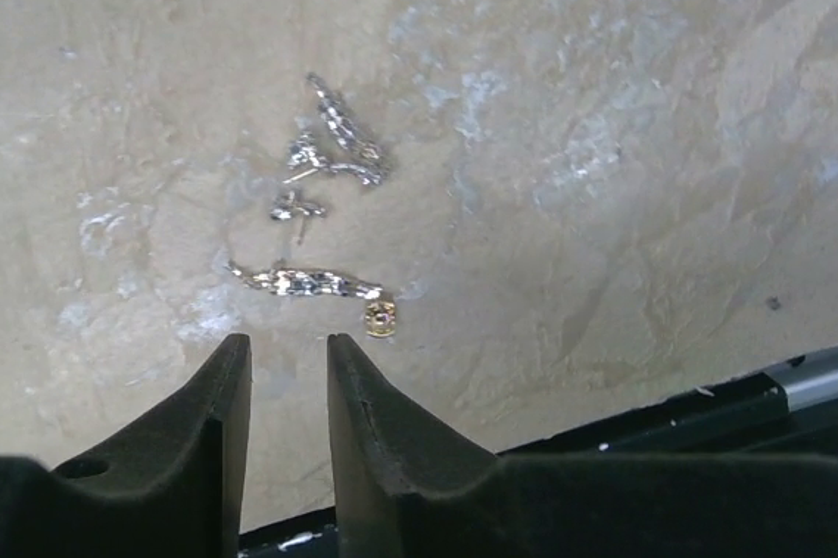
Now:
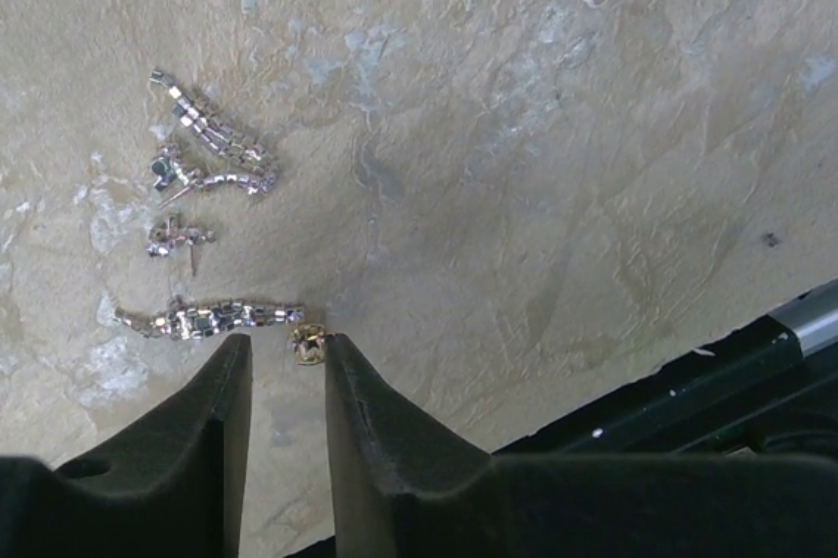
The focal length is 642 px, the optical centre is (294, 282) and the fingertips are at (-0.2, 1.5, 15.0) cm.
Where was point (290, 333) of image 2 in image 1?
[366, 307]
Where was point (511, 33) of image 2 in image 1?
[591, 96]
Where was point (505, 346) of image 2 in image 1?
[539, 354]
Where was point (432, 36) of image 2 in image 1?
[530, 86]
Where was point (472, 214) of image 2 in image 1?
[533, 235]
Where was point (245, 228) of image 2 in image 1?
[349, 212]
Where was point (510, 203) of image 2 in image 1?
[565, 233]
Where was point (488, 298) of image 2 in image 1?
[533, 309]
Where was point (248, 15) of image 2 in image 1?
[391, 44]
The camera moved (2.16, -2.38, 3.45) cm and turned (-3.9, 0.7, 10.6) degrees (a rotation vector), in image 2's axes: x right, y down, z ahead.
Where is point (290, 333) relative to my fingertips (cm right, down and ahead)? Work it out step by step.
In image 1: (366, 307)
Lens distortion: small
Without the rotation = (366, 307) rotated by (3.9, -0.7, -10.6) degrees = (357, 251)
Shift in y = 251 - 333 = -82 px
Pixels from centre = 251 - 282 = -31 px
Depth = (focal length * move down - pixels from centre * move ahead) / shift = (642 * (-2.38) - (-31) * 3.45) / (-82) = (-1527.96 - (-106.95)) / (-82) = -1421.01 / (-82) = 17.3 cm
Right of the camera = (x - centre x) * depth / focal length = (290 - 294) * 17.3 / 642 = -0.1 cm
Down from the camera = (y - centre y) * depth / focal length = (333 - 282) * 17.3 / 642 = 1.4 cm
From the fingertips = (right, down, depth) - fingertips = (-0.1, 1.4, 17.3) - (-0.2, 1.5, 15.0) = (0.1, -0.1, 2.3) cm
If I closed now, would that point be between the fingertips? no
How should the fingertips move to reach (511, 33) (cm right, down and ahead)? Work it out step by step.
In image 1: (591, 96)
Lens distortion: small
Without the rotation = (591, 96) rotated by (3.9, -0.7, -10.6) degrees = (545, -3)
Shift in y = -3 - 33 = -36 px
Pixels from centre = -3 - 282 = -285 px
Depth = (focal length * move down - pixels from centre * move ahead) / shift = (642 * (-2.38) - (-285) * 3.45) / (-36) = (-1527.96 - (-983.25)) / (-36) = -544.71 / (-36) = 15.1 cm
Right of the camera = (x - centre x) * depth / focal length = (511 - 294) * 15.1 / 642 = 5.1 cm
Down from the camera = (y - centre y) * depth / focal length = (33 - 282) * 15.1 / 642 = -5.9 cm
From the fingertips = (right, down, depth) - fingertips = (5.1, -5.9, 15.1) - (-0.2, 1.5, 15.0) = (5.3, -7.4, 0.1) cm
If I closed now, would that point be between the fingertips? no
